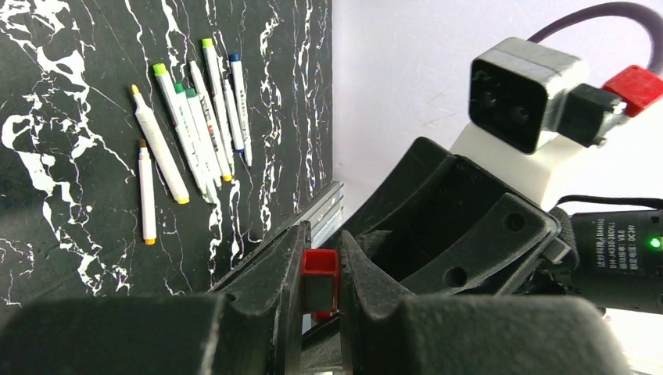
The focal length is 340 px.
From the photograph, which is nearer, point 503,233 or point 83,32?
point 503,233

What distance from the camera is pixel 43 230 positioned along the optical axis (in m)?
0.213

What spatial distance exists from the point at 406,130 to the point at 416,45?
6.18 inches

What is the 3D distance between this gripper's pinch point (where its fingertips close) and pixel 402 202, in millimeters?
46

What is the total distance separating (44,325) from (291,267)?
6.7 cm

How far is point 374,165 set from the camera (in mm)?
721

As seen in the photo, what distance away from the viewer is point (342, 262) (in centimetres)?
10.3

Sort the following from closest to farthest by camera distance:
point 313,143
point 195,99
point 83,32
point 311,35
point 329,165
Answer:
point 83,32 < point 195,99 < point 311,35 < point 313,143 < point 329,165

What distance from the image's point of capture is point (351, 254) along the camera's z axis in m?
0.107

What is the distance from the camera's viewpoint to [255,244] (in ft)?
1.518

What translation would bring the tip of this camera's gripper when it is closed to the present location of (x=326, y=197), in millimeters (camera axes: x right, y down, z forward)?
(4, -5, 548)

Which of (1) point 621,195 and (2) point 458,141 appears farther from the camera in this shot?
(1) point 621,195

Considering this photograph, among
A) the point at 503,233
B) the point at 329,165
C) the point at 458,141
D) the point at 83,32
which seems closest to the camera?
the point at 503,233

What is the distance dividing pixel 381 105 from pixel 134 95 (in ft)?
1.634

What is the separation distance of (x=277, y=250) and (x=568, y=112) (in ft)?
0.450

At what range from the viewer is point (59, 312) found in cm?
3.3

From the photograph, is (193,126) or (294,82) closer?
(193,126)

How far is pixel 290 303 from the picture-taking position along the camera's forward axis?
0.073m

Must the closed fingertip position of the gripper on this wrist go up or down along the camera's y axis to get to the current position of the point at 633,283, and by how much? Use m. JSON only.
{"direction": "down", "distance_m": 0.029}

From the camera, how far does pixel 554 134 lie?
0.157m

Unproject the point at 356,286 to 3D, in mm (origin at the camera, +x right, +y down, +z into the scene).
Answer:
(7, 23, 82)

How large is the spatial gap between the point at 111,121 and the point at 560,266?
12.31 inches

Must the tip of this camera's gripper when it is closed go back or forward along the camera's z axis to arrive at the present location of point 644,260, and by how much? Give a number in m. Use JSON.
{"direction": "forward", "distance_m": 0.021}

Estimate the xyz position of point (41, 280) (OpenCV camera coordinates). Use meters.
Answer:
(-0.184, 0.058, 0.216)

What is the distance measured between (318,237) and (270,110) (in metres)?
0.307

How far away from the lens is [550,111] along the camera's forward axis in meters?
0.144

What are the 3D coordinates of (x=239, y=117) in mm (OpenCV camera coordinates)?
(-97, -83, 384)
